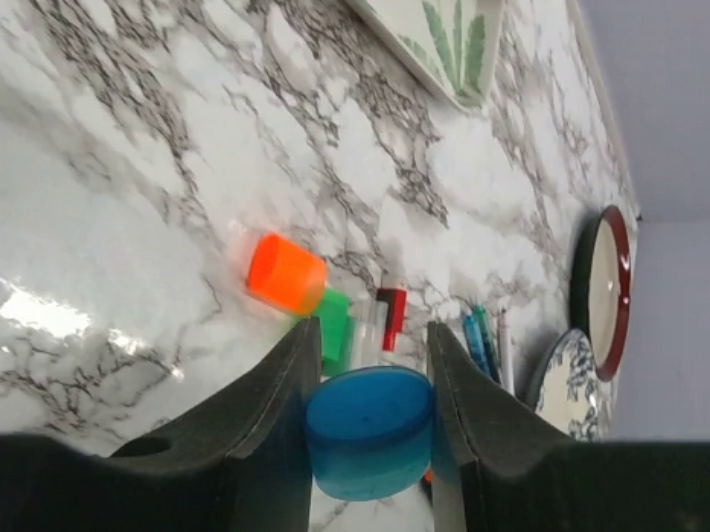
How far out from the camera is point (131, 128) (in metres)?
0.205

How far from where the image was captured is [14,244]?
17.7 centimetres

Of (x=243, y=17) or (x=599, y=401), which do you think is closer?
(x=243, y=17)

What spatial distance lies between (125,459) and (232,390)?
3.1cm

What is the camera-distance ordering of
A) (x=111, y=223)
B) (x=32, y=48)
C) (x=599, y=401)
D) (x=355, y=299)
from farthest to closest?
1. (x=599, y=401)
2. (x=355, y=299)
3. (x=111, y=223)
4. (x=32, y=48)

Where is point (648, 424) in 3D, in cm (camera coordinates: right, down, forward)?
(40.9, 22.2, 80.1)

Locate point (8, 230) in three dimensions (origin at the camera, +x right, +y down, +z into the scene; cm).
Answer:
(-9.8, -1.0, 17.6)

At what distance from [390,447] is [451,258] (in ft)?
0.934

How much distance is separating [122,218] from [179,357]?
5.5 centimetres

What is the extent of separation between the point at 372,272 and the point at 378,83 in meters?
0.101

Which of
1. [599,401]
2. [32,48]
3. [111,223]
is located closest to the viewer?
[32,48]

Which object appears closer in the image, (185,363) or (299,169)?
(185,363)

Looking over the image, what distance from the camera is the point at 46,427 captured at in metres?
0.186

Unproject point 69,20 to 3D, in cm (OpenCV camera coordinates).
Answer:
(-8.7, -7.5, 18.7)

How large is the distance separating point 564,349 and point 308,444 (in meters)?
0.490

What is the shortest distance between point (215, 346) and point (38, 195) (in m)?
0.085

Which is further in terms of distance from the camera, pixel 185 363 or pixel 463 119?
pixel 463 119

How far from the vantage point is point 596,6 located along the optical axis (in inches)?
24.42

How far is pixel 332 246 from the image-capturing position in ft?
0.961

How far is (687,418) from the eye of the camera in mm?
780

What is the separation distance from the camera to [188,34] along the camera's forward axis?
221 mm

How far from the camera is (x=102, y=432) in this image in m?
0.201

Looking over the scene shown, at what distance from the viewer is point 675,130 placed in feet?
2.436
